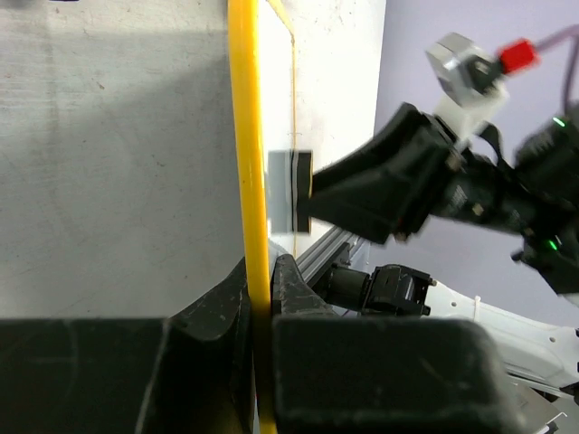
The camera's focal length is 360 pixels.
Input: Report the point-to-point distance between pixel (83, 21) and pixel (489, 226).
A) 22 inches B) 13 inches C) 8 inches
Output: B
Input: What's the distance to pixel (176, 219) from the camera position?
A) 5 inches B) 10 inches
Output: B
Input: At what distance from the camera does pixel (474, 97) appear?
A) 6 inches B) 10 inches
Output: B
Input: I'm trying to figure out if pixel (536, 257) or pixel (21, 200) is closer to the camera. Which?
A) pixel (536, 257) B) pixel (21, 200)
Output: B
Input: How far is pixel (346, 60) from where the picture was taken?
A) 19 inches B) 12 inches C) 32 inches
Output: A
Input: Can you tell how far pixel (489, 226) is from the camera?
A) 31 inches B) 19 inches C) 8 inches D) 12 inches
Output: D
